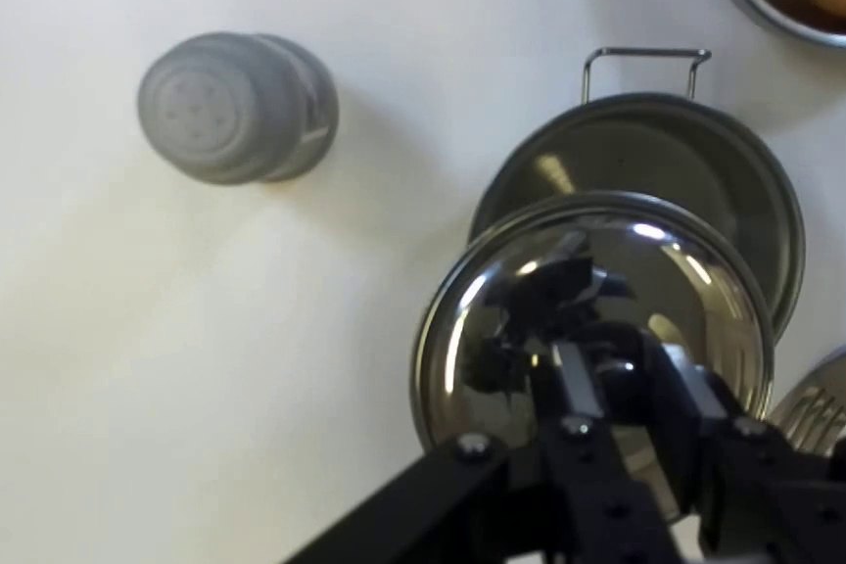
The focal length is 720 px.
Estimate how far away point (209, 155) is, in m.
0.167
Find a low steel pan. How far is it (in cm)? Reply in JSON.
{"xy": [684, 148], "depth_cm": 22.1}
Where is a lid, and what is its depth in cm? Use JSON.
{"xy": [618, 257], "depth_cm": 18.5}
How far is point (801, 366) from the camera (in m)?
0.259
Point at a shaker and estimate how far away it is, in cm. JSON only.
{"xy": [238, 109], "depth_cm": 16.4}
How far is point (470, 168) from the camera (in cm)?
23.7
